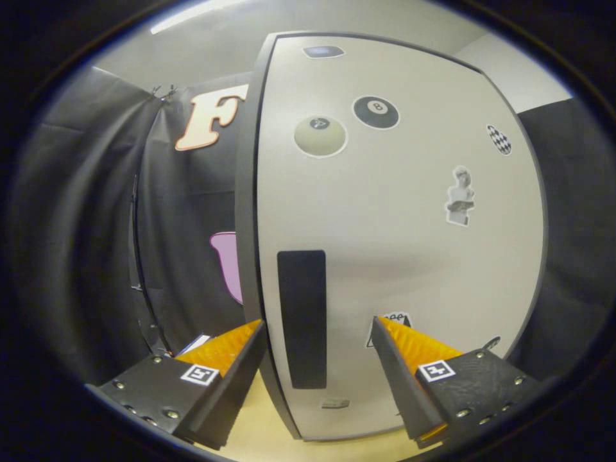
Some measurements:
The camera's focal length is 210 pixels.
1. From the camera's point of view, is the dark handle at (x=303, y=319) more than 31 cm away?
no
2. Work out how far the surface at (x=312, y=346) is from the camera's viewpoint.
The depth is 14.4 cm.
3. How far off is the sticker-covered cabinet door at (x=400, y=244) from whoever took this picture?
The depth is 14.8 cm.
4. Report the point-to-point distance between the surface at (x=279, y=88) and the dark handle at (x=303, y=319).
Roughly 23.2 cm in a straight line.
5. what is distance of the surface at (x=250, y=120) to the camera
Approximately 15.4 cm.
